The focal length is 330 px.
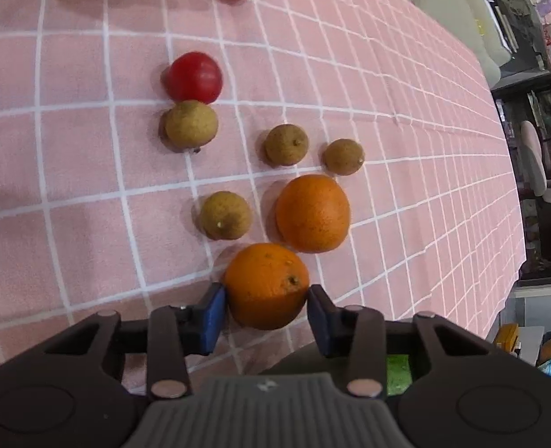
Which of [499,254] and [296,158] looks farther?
[499,254]

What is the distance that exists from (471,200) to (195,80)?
449 mm

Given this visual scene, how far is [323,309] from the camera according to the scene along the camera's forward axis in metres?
0.111

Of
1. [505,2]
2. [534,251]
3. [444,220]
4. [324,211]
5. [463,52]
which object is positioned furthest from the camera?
[534,251]

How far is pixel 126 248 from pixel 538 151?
230.0 cm

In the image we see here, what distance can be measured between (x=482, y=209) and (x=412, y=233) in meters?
0.280

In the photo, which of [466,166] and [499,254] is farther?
[499,254]

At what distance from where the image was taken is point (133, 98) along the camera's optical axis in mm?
151

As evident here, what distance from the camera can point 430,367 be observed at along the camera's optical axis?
0.209ft

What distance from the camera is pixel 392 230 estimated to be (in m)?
0.281

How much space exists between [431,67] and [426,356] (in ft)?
1.623

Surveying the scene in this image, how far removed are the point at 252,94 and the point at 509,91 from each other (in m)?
2.711

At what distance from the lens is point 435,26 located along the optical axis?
52.0 cm

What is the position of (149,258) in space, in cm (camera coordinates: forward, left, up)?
(15.0, 5.9, -1.6)

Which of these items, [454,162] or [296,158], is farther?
[454,162]

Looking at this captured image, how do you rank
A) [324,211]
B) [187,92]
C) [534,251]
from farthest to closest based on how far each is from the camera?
[534,251] > [324,211] > [187,92]

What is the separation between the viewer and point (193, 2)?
7.10 inches

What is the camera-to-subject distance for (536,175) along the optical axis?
154.1 cm

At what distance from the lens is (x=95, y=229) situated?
5.31 inches

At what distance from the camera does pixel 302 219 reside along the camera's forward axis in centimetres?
17.8

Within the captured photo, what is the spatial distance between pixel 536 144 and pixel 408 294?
81.51 inches

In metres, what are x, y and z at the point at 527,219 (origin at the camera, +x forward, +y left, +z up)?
(2.971, -2.835, 0.034)

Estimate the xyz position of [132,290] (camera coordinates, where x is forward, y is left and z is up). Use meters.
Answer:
(0.142, 0.066, -0.031)
